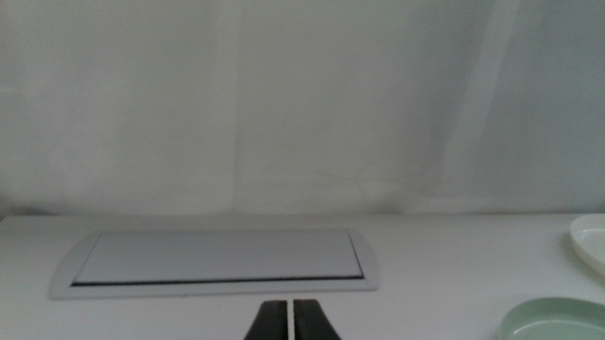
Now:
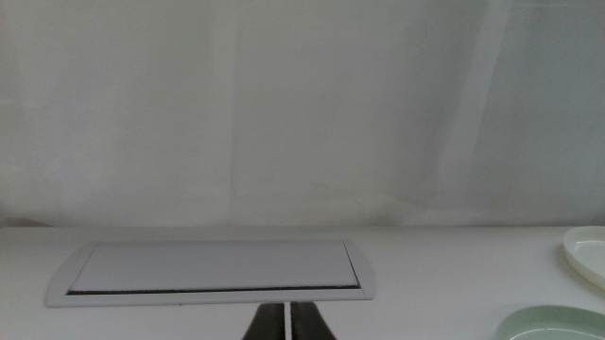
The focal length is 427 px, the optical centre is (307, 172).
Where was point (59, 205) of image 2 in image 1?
[62, 194]
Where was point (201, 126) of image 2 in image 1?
[203, 114]
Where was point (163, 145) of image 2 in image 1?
[164, 134]
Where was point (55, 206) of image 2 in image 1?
[58, 195]
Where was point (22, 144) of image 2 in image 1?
[22, 134]
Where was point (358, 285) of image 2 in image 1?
[362, 276]
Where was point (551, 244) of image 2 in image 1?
[558, 232]
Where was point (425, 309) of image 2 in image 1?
[429, 300]
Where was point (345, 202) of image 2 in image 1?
[349, 190]
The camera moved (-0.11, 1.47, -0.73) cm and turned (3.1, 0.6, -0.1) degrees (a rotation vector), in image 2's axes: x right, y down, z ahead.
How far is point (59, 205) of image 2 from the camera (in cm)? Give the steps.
Match in image 1: (62, 194)
Lens distortion: small
Corrected for the turn = (62, 194) rotated by (-3.1, -0.6, 0.1) degrees = (55, 217)
Shift in y = 217 - 205 = 12 px
Pixels from centre = 217 - 172 = 45 px
Depth = (focal length * move down - pixels from centre * move ahead) / shift = (427 * 1.47 - 45 * (-0.73)) / 12 = (627.69 - (-32.85)) / 12 = 660.54 / 12 = 55.0 cm
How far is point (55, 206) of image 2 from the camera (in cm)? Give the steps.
Match in image 1: (58, 195)
Lens distortion: small
Corrected for the turn = (58, 195) rotated by (-3.1, -0.6, 0.1) degrees = (51, 218)
Shift in y = 218 - 206 = 12 px
Pixels from centre = 218 - 172 = 46 px
Depth = (focal length * move down - pixels from centre * move ahead) / shift = (427 * 1.47 - 46 * (-0.73)) / 12 = (627.69 - (-33.58)) / 12 = 661.27 / 12 = 55.1 cm
